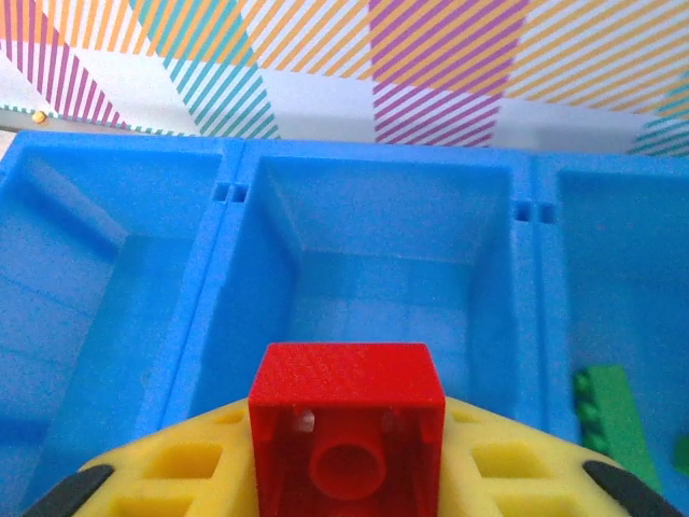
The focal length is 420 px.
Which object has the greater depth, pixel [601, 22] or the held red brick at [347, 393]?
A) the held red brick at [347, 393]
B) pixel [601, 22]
B) pixel [601, 22]
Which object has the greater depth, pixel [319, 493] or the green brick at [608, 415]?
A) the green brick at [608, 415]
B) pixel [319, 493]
A) the green brick at [608, 415]
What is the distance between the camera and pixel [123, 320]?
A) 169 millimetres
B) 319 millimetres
B) 319 millimetres
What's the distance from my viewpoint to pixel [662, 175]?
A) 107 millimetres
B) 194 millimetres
B) 194 millimetres
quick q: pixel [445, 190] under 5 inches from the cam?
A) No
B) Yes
A) No
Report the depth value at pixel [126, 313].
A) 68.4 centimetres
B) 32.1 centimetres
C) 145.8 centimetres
B) 32.1 centimetres
